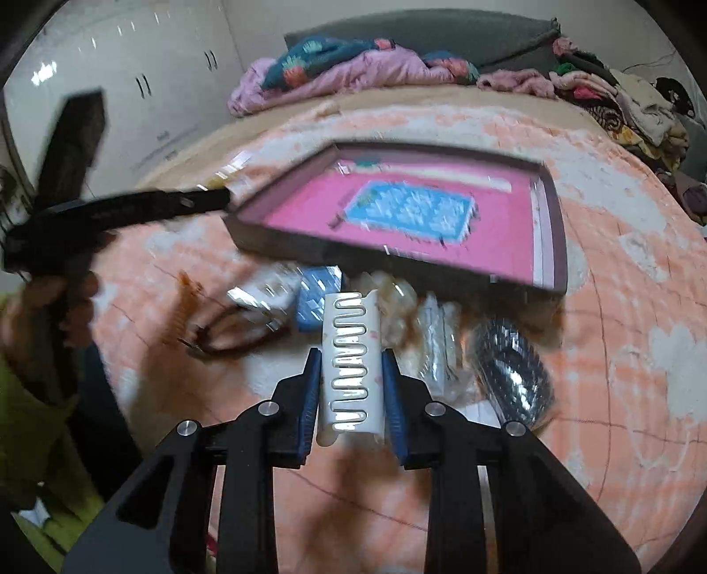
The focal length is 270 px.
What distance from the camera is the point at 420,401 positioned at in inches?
3.14

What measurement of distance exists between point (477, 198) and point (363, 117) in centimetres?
50.2

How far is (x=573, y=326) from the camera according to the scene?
0.142m

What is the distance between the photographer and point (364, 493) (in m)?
0.114

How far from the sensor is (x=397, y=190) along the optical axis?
0.284m

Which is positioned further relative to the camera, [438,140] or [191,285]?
[438,140]

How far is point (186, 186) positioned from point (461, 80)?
1.392 m

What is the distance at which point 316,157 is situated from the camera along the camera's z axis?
1.151ft

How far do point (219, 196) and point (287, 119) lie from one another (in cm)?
92.1

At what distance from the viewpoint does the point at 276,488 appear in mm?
121

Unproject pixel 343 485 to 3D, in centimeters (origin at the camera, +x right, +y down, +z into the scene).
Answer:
(-0.4, 10.5, 11.8)

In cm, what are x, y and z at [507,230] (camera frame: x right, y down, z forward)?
(14.5, -5.5, 21.8)

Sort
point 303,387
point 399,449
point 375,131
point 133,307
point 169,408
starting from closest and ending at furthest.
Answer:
point 399,449
point 303,387
point 169,408
point 133,307
point 375,131

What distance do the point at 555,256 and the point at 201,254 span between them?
0.344 m

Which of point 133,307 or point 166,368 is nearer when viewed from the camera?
point 166,368

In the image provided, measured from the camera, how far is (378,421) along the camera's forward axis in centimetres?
9.4

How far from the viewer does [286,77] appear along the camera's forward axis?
112.5 centimetres

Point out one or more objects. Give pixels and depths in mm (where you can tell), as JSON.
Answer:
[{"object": "blue packet", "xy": [318, 296]}, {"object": "box", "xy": [554, 230], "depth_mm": 174}, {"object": "white card", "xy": [351, 335], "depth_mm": 114}]
